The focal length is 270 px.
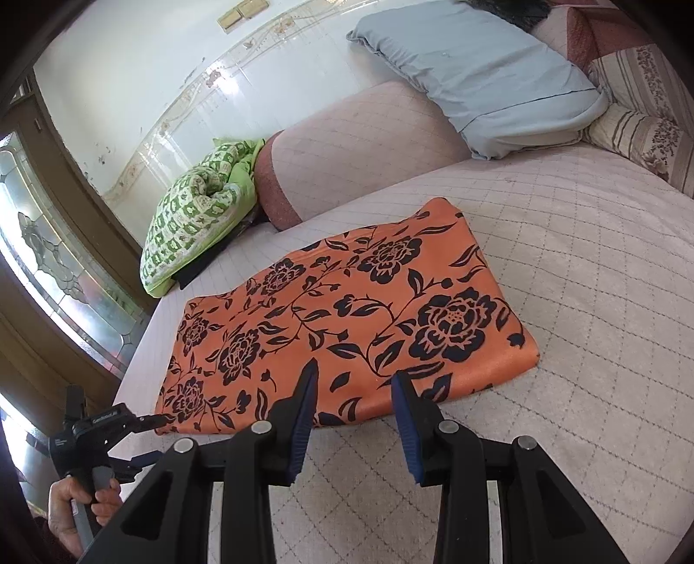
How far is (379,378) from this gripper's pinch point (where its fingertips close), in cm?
7.3

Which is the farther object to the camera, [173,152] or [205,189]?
[173,152]

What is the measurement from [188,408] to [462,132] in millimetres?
594

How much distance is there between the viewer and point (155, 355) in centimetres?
50.4

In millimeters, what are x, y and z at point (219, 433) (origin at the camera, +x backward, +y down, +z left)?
(-233, 137, 140)

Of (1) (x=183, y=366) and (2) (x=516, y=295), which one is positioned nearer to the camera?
(2) (x=516, y=295)

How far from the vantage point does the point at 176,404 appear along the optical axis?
0.281 meters

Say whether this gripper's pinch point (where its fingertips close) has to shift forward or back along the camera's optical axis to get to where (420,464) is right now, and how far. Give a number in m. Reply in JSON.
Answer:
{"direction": "back", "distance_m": 0.063}

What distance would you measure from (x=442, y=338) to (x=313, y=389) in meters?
0.118

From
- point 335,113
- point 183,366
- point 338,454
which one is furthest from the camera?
point 335,113

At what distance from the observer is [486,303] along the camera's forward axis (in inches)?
7.10

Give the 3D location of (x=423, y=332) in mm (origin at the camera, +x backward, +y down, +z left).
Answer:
(-205, 22, -57)

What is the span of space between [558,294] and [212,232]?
657 millimetres

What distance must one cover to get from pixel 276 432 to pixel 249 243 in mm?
640

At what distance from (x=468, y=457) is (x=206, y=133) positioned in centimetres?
108.6

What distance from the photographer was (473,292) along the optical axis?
196mm

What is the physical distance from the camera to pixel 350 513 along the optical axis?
14.7 cm

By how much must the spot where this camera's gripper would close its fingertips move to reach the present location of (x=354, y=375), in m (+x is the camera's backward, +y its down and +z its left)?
(-0.081, 0.020, -0.001)

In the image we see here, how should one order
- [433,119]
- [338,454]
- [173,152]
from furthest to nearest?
[173,152] > [433,119] > [338,454]

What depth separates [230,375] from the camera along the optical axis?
0.894ft

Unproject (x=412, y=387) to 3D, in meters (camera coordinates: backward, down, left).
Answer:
(-0.100, 0.033, -0.024)

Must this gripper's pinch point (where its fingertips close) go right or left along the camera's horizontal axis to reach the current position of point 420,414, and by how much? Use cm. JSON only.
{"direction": "right", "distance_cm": 2.2}

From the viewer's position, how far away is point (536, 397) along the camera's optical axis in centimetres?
15.0

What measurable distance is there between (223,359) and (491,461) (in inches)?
12.24

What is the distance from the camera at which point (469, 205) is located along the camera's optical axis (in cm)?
33.4

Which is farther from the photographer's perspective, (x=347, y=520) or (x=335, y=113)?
(x=335, y=113)

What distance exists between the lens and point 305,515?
157mm
